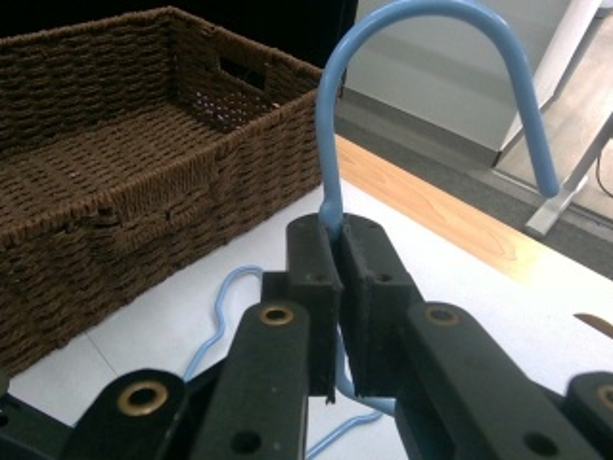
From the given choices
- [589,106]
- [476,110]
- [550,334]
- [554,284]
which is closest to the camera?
[550,334]

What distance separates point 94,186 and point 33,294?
189 mm

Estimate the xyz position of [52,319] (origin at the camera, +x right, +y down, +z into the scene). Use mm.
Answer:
(-170, 60, 272)

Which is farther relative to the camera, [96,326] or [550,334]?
[550,334]

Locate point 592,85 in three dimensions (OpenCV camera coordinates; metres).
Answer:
(1.637, -0.829, 2.422)

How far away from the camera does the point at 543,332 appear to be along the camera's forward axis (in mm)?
345

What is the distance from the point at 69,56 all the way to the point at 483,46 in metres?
1.45

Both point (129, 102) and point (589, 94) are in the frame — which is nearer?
point (129, 102)

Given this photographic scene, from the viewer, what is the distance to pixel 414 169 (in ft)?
5.41

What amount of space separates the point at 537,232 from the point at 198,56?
1345 millimetres

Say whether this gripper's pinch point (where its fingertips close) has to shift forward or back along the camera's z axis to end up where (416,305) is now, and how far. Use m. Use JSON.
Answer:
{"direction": "back", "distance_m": 0.039}

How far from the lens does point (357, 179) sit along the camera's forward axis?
50.4cm

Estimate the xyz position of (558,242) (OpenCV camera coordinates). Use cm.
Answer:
(84.6, 4.2, 142.3)

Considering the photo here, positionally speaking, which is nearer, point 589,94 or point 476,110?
point 476,110

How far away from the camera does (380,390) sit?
79mm

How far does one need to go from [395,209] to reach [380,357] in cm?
40.4

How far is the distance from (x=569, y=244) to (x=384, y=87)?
932mm

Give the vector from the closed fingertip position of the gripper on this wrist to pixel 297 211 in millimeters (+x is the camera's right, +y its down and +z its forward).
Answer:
(-14, -25, 307)

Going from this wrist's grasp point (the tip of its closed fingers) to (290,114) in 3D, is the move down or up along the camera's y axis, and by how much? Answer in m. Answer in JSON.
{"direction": "up", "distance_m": 0.101}

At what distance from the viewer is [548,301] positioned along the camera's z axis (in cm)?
37.0

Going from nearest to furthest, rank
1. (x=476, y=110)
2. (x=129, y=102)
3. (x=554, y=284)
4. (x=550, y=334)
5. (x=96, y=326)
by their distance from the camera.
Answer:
(x=96, y=326) → (x=550, y=334) → (x=554, y=284) → (x=129, y=102) → (x=476, y=110)

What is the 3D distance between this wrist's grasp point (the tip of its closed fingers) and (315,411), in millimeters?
202

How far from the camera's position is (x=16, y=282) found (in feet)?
0.77

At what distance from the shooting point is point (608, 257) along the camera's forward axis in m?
1.40

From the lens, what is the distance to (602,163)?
5.933 ft

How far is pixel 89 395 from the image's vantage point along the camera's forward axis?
0.884ft

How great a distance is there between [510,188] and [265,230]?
4.880 feet
